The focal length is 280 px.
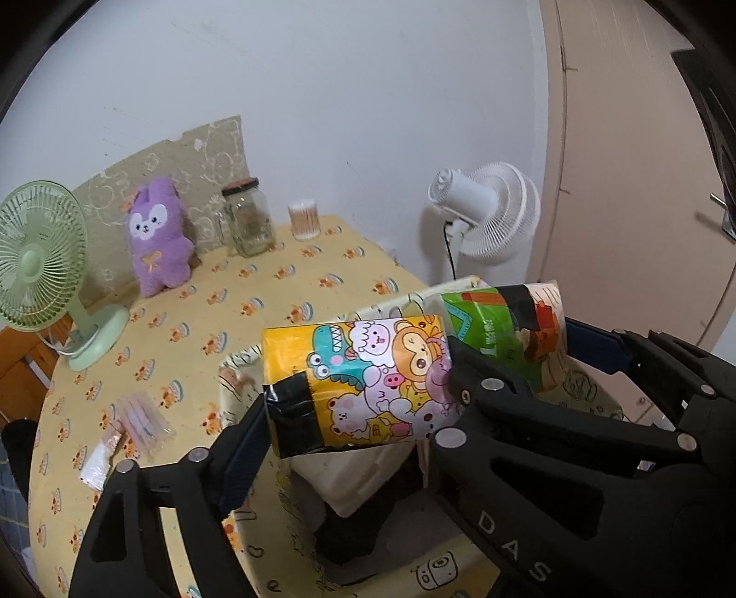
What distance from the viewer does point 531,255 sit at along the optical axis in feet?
3.627

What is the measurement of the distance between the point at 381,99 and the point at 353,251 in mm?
423

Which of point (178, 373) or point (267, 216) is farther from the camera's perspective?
point (267, 216)

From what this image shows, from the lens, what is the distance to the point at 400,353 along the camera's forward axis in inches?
4.21

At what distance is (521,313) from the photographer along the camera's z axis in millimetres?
114

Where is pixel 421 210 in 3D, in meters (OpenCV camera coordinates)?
(0.147, -0.323, 0.771)

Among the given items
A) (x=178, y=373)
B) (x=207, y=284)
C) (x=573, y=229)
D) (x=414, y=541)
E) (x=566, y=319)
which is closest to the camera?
(x=566, y=319)

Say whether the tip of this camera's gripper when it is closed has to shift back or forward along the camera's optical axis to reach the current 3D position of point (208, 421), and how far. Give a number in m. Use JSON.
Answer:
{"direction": "forward", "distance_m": 0.104}

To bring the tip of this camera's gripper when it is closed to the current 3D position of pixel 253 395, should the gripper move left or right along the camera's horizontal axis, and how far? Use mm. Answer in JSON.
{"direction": "left", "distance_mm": 77}

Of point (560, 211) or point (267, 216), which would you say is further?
point (560, 211)

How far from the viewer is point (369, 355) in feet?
0.346

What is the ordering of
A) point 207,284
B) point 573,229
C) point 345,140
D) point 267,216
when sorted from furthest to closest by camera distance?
point 573,229 > point 345,140 > point 267,216 > point 207,284

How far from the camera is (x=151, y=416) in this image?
9.20 inches

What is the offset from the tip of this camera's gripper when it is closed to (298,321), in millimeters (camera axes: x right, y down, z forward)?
(-88, -35, 210)

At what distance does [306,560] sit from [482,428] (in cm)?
12.2

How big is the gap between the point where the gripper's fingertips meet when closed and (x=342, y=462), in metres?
0.046

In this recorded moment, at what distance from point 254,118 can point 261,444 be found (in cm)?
61.6

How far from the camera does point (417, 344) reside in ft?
0.358

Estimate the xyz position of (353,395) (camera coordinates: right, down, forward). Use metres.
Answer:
(-0.007, 0.027, 0.100)

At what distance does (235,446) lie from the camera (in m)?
0.070

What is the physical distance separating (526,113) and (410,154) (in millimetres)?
556

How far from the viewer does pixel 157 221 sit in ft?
1.268

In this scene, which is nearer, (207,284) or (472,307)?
(472,307)

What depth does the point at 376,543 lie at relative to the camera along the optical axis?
0.144 metres

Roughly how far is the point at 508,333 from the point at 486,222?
2.045ft

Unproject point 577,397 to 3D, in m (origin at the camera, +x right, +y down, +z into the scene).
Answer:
(0.124, 0.045, 0.133)

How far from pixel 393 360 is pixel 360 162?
25.32 inches
